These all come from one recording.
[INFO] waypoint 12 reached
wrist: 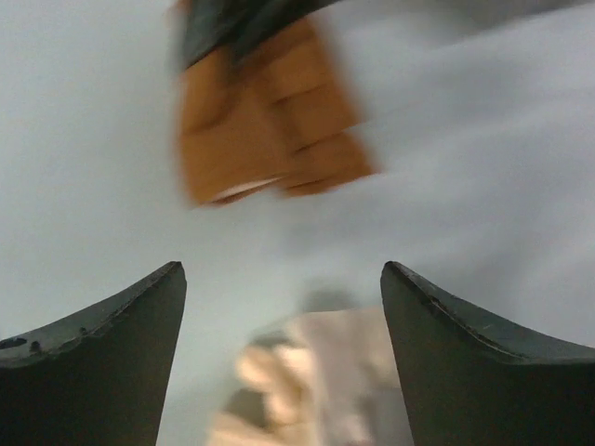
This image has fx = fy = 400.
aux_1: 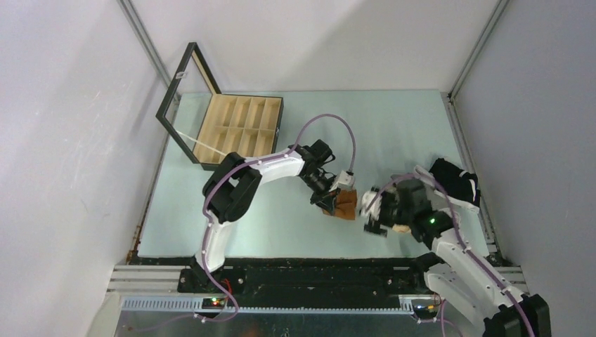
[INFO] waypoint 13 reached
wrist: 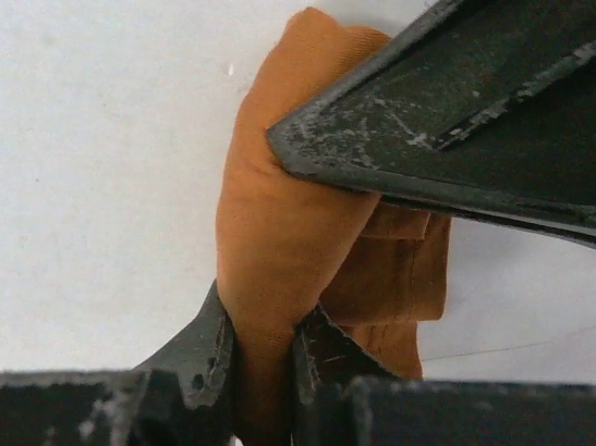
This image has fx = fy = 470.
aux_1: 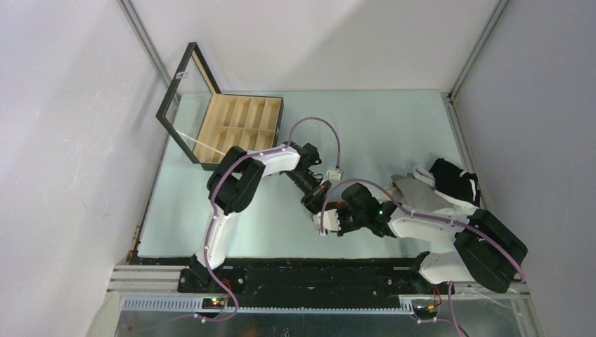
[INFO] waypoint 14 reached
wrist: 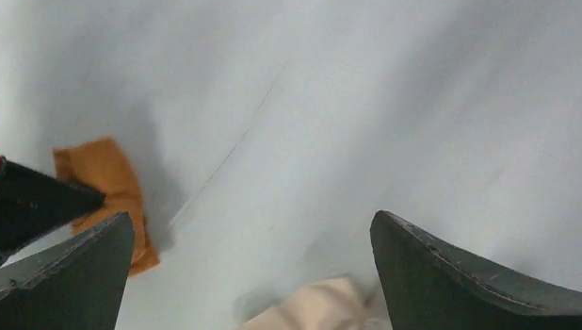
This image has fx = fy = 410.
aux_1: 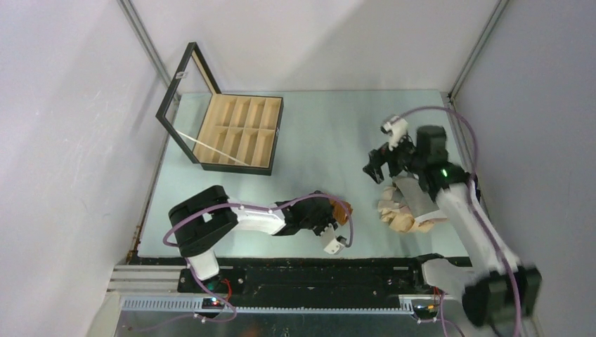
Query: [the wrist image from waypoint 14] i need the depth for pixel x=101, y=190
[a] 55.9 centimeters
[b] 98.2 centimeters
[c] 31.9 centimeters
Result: [c] 31.9 centimeters
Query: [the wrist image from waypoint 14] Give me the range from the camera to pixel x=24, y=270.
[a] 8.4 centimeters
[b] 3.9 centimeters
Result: [a] 8.4 centimeters
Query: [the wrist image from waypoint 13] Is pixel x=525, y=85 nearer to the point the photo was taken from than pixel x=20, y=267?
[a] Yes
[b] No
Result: [a] Yes
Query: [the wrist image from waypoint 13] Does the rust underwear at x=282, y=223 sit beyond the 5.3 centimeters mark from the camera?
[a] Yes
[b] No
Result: [a] Yes
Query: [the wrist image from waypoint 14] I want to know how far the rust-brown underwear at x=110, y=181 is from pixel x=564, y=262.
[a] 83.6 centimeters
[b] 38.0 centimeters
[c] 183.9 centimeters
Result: [b] 38.0 centimeters
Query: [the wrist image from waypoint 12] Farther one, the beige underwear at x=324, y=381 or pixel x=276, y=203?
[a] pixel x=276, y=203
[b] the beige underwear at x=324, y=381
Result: [a] pixel x=276, y=203
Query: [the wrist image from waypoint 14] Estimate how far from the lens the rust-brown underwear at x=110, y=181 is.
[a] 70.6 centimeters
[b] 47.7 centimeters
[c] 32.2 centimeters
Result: [c] 32.2 centimeters
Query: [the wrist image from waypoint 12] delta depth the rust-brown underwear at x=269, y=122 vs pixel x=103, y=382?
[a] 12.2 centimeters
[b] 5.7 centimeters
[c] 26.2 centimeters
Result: [a] 12.2 centimeters
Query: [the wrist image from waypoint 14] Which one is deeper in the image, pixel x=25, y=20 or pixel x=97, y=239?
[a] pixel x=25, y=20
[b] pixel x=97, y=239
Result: [a] pixel x=25, y=20
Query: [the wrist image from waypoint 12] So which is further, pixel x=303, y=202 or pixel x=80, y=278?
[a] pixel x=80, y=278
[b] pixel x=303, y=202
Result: [b] pixel x=303, y=202
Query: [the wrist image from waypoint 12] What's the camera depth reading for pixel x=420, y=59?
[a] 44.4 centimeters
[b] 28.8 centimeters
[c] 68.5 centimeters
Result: [b] 28.8 centimeters
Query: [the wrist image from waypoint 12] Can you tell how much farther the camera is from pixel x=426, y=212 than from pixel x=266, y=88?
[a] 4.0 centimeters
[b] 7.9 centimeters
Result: [b] 7.9 centimeters
